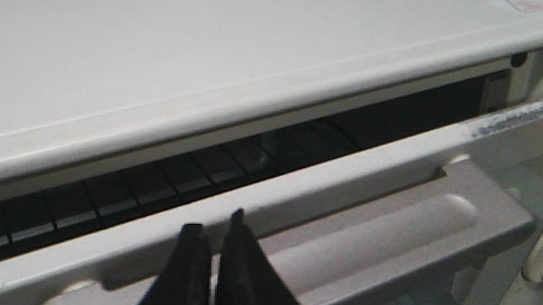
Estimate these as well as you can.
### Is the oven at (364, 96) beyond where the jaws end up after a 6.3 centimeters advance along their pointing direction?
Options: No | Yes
Yes

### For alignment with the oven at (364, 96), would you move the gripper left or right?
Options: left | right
right

